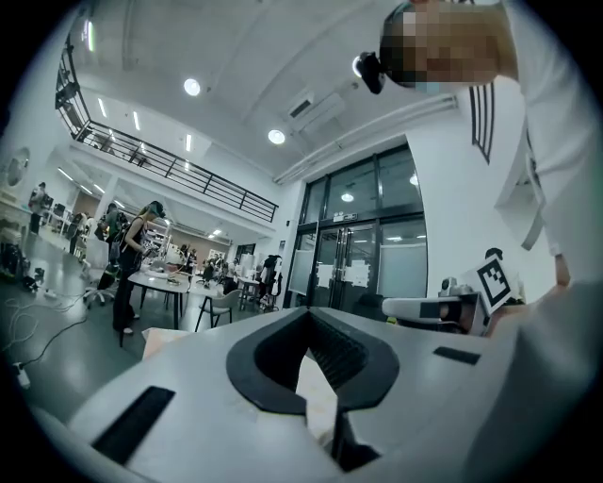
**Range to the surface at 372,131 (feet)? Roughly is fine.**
approximately 10 ft

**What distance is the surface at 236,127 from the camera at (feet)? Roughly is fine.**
approximately 13 ft

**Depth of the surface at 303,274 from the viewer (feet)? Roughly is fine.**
approximately 13 ft

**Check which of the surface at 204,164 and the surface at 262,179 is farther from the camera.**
the surface at 262,179

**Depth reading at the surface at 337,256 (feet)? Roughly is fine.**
approximately 11 ft

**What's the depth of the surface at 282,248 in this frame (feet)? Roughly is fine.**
approximately 14 ft

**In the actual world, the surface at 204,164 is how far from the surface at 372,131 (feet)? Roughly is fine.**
approximately 16 ft

